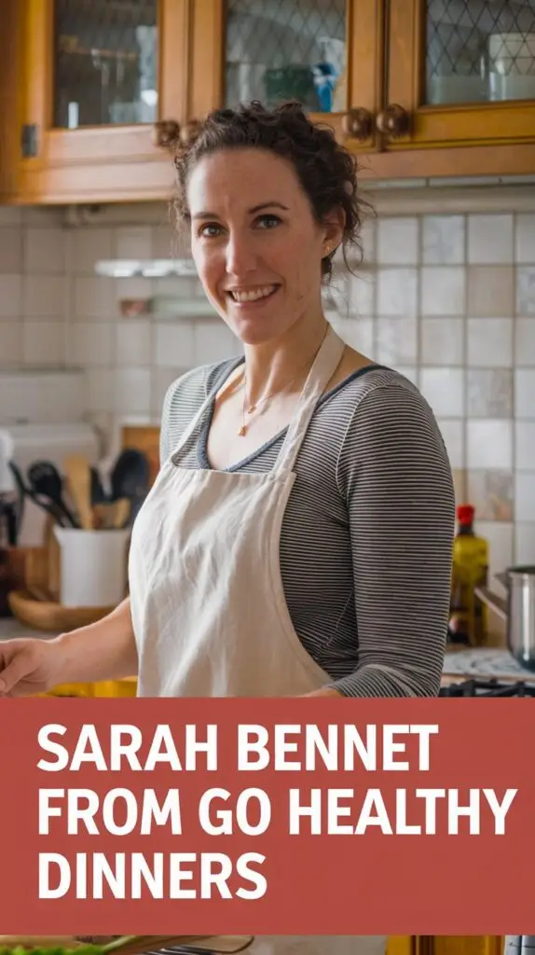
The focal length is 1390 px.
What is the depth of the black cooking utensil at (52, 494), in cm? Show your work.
Edges: (39, 461), (63, 528)
Real size ≈ 13.8 cm
Size in the image = √((63 - 39)² + (528 - 461)²) = 71 px
Distance from the camera = focal length · real size / size in the image = 1390 · 13.8 / 71 = 270.2 cm
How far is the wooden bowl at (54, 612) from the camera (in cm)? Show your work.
Edges: (8, 596), (109, 613)
Real size ≈ 18.9 cm
Size in the image = √((109 - 8)² + (613 - 596)²) = 102 px
Distance from the camera = focal length · real size / size in the image = 1390 · 18.9 / 102 = 257.6 cm
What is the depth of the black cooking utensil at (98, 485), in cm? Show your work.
Edges: (92, 466), (101, 503)
Real size ≈ 7.2 cm
Size in the image = √((101 - 92)² + (503 - 466)²) = 38 px
Distance from the camera = focal length · real size / size in the image = 1390 · 7.2 / 38 = 263.4 cm
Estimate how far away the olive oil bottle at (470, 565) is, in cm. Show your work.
Edges: (473, 507), (466, 644)
Real size ≈ 24.6 cm
Size in the image = √((473 - 466)² + (644 - 507)²) = 137 px
Distance from the camera = focal length · real size / size in the image = 1390 · 24.6 / 137 = 249.6 cm
